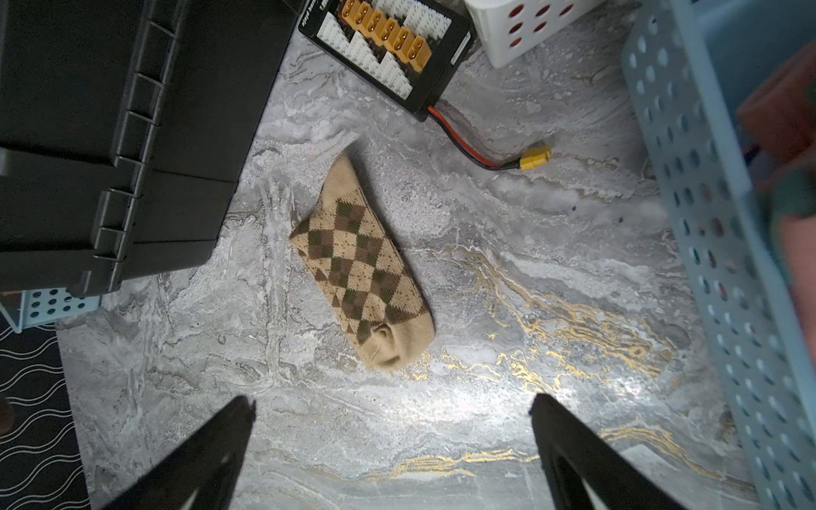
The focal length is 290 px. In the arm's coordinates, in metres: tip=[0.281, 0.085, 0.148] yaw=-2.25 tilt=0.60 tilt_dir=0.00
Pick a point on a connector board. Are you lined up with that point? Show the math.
Connector board: pixel (388, 48)
Where the gripper would land if it went straight down: (468, 317)
Error right in the picture: about -0.057 m
Error up in the picture: about 0.194 m
Picture right, in the arm's axes = (cos(yaw), sin(yaw)) = (cos(-2.25), sin(-2.25)) = (-0.628, -0.778)
Picture up, in the arm's axes = (-sin(yaw), cos(yaw)) = (0.778, -0.628)
Move = error right * picture right + error up * picture up = -0.057 * (-0.628, -0.778) + 0.194 * (0.778, -0.628) = (0.187, -0.077) m
New position = tip + move = (0.281, 0.085) + (0.187, -0.077) = (0.468, 0.008) m
Distance to move = sqrt(0.187^2 + (-0.077)^2) = 0.202 m
Lined up (within 0.02 m)? 0.202 >= 0.02, so no
